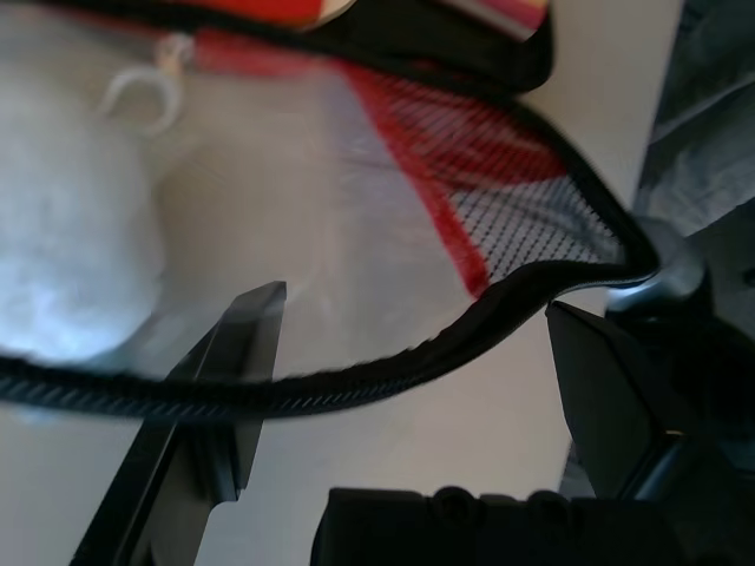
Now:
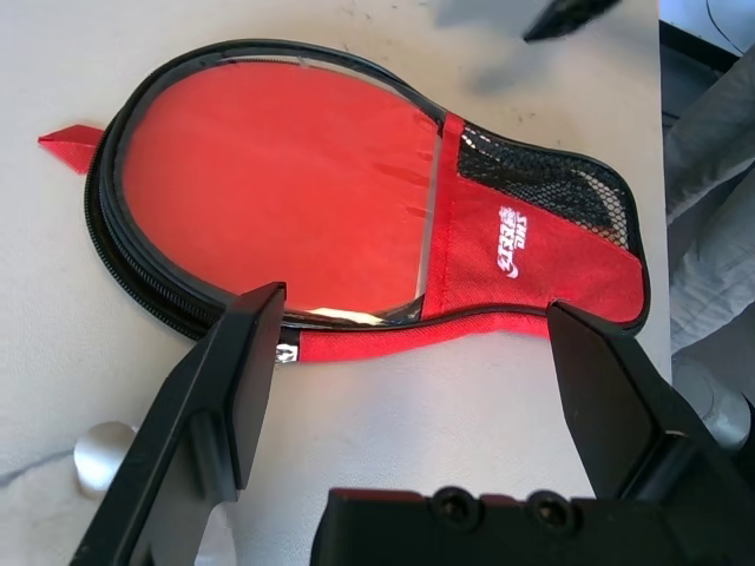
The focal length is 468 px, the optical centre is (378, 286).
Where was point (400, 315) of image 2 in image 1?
moved
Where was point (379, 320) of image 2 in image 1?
moved
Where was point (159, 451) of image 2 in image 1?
on the gripper
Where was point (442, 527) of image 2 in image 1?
on the gripper
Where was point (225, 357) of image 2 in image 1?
on the gripper
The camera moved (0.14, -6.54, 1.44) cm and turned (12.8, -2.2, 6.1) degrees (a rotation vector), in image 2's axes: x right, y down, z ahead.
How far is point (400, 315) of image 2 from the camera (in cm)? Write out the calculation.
Same point in image 1: it moved, so can't triangulate
Depth by eye: about 21.9 cm
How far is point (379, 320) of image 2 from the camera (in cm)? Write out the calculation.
Same point in image 1: it moved, so can't triangulate
Depth by eye: about 21.5 cm
